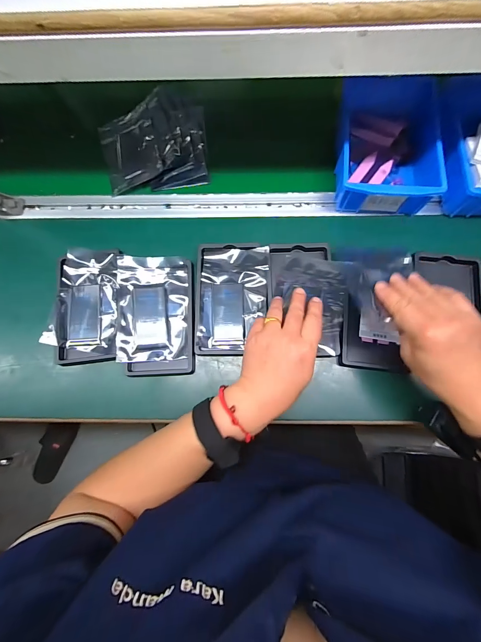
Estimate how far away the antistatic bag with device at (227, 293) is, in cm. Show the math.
Endpoints: (232, 245), (226, 355)
True span ≈ 15.4 cm
Apparent span = √((232 - 226)² + (355 - 245)²) = 110 px
Focal length ≈ 300 px
Distance from the camera = focal length × true span / apparent span = 300 × 15.4 / 110 = 42.0 cm
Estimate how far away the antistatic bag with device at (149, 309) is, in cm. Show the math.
Endpoints: (153, 257), (153, 362)
True span ≈ 14.5 cm
Apparent span = 362 - 257 = 105 px
Distance from the camera = focal length × true span / apparent span = 300 × 14.5 / 105 = 41.4 cm
